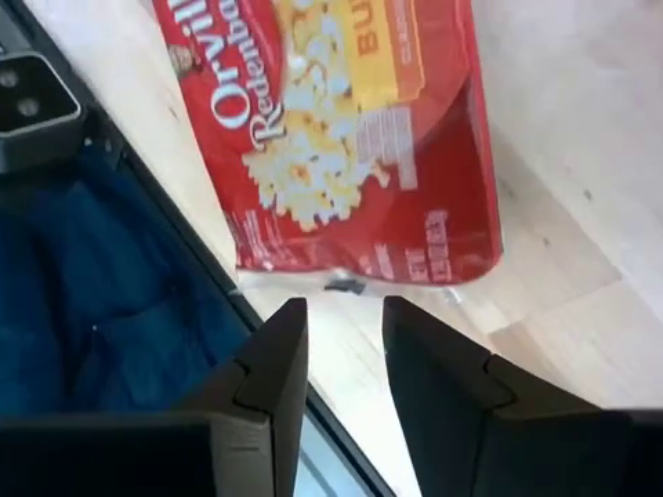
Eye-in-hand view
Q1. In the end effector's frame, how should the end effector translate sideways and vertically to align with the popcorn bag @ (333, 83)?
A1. left by 1 centimeter; up by 5 centimeters

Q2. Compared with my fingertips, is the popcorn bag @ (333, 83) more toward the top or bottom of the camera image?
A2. top

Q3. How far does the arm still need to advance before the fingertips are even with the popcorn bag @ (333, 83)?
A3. 3 centimeters

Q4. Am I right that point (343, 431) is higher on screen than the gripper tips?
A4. no

